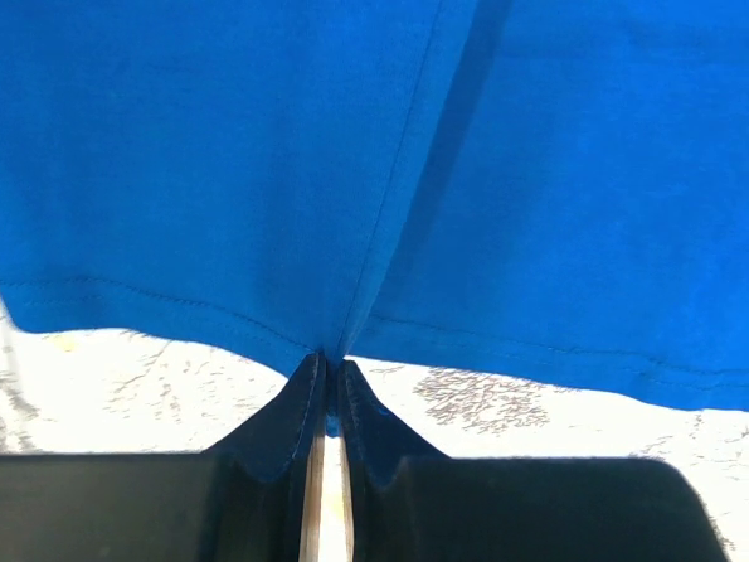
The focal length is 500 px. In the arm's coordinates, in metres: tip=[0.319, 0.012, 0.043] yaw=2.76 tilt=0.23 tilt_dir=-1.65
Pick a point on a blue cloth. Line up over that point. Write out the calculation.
Blue cloth: pixel (495, 185)
Where the gripper would land: (336, 326)
Gap right in the image ≈ 0.043 m
Gap up in the image ≈ 0.048 m
Image right, in the arm's axes = (cos(yaw), sin(yaw)) = (cos(2.76), sin(2.76)) = (-0.928, 0.372)
Image up, in the arm's axes = (-sin(yaw), cos(yaw)) = (-0.372, -0.928)
Move = gap right · image right + gap up · image up = 0.043 · (-0.928, 0.372) + 0.048 · (-0.372, -0.928) = (-0.058, -0.029) m
Target = tip + move = (0.319, 0.012) + (-0.058, -0.029) = (0.261, -0.017) m
Length of the move = √((-0.058)² + (-0.029)²) = 0.065 m
Lined up before the move (within 0.02 m)? 0.065 ≥ 0.02, so no
